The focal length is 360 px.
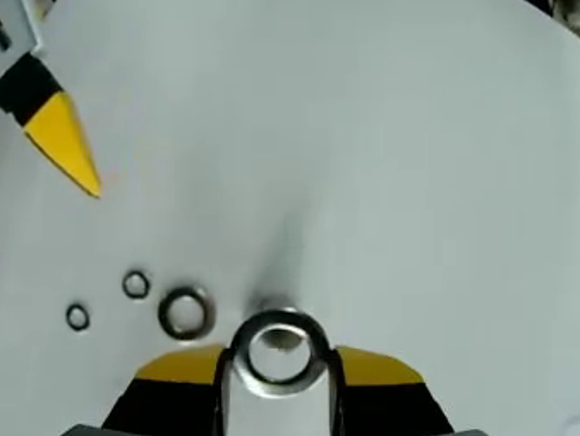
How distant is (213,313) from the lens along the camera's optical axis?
210 millimetres

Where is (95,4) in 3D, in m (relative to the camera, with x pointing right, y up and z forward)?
(-0.155, 0.171, 0.226)

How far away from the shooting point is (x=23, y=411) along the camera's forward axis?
0.588 ft

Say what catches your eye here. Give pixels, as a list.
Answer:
- large grey steel ring washer (277, 354)

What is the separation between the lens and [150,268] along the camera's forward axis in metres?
0.209

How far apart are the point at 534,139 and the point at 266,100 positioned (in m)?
0.236

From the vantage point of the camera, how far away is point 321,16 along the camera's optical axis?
25.0 centimetres

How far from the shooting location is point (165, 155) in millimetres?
219

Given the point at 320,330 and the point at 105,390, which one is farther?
the point at 105,390

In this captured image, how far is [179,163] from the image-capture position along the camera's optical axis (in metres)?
0.220

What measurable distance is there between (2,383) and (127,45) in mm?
267

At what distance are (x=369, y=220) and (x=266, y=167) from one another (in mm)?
74

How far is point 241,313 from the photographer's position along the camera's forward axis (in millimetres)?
213

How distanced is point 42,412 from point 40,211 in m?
0.142

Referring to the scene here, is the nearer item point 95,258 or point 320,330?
point 320,330

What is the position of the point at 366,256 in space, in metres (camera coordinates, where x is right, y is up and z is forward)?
(0.049, -0.025, 0.229)

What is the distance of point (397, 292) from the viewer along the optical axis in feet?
0.751

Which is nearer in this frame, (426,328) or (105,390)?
(105,390)
